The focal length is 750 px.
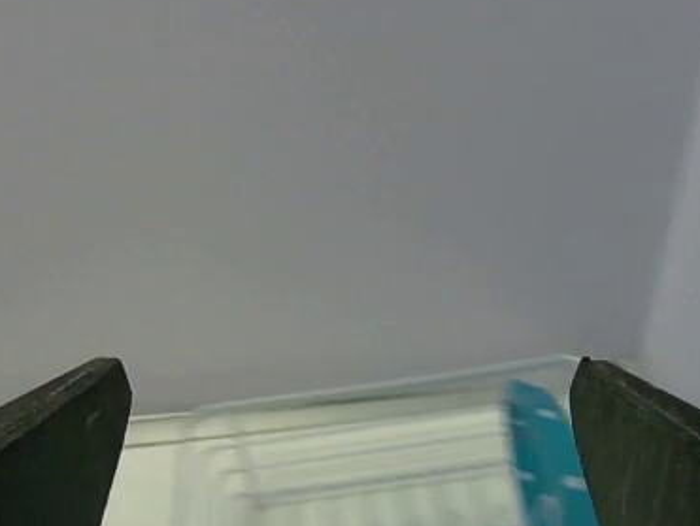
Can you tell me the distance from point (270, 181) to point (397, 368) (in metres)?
0.23

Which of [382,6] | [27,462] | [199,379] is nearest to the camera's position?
[27,462]

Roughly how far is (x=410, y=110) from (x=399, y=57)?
0.04 meters

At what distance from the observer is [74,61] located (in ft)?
1.52

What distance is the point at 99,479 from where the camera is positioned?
134 millimetres

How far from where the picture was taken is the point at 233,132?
505 mm

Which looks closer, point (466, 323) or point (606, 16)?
point (606, 16)

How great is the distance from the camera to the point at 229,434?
67.6 cm

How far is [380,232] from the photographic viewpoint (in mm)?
574

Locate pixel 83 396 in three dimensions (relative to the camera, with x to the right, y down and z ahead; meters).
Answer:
(-0.045, 0.023, 0.126)

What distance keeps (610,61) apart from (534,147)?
77mm

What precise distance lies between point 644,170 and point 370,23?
239 mm

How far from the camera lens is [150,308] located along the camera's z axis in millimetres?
607

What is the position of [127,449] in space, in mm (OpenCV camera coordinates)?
(-203, 170, 674)

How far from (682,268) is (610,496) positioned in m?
0.51

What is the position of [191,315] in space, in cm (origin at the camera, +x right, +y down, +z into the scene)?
(-13.1, 4.4, 61.5)

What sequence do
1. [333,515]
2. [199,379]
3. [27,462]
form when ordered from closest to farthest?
[27,462] → [333,515] → [199,379]

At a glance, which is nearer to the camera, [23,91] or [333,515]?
[23,91]

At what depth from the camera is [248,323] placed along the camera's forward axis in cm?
62.6

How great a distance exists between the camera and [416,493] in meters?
0.61

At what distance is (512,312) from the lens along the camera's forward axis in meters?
0.64

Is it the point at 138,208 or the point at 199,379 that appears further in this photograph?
the point at 199,379

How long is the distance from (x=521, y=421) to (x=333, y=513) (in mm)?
223
